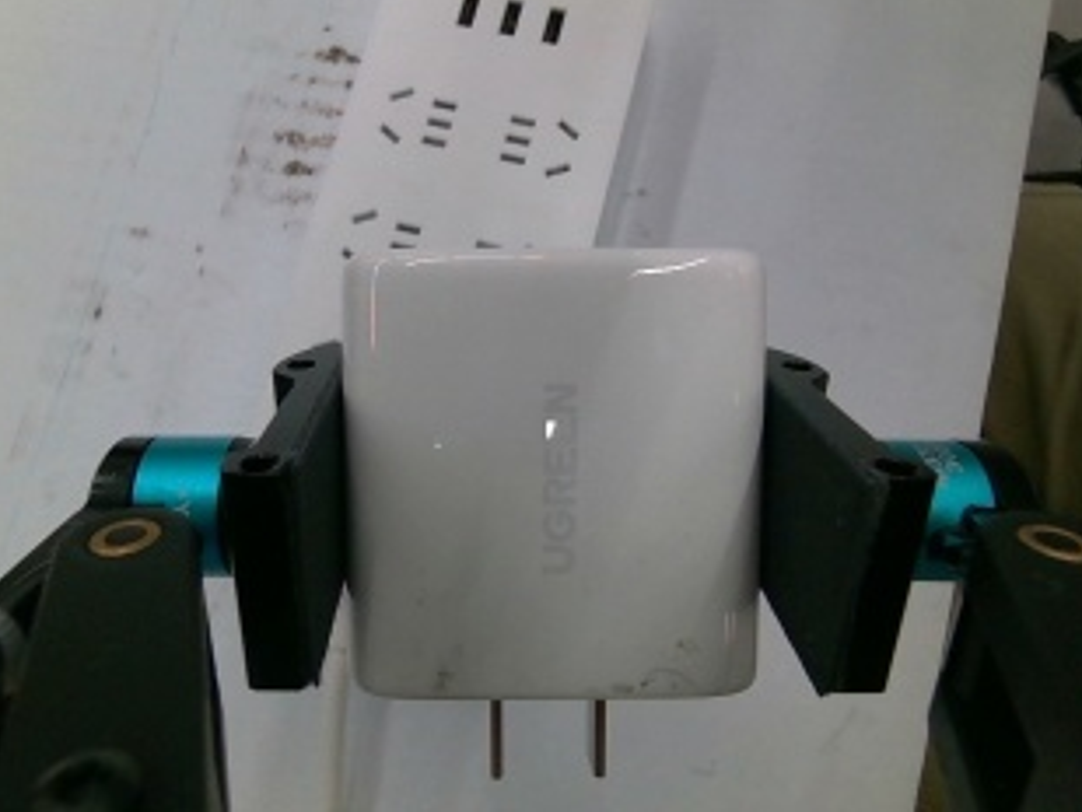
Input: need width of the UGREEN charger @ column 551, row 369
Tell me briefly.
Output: Something like 0.040 m.
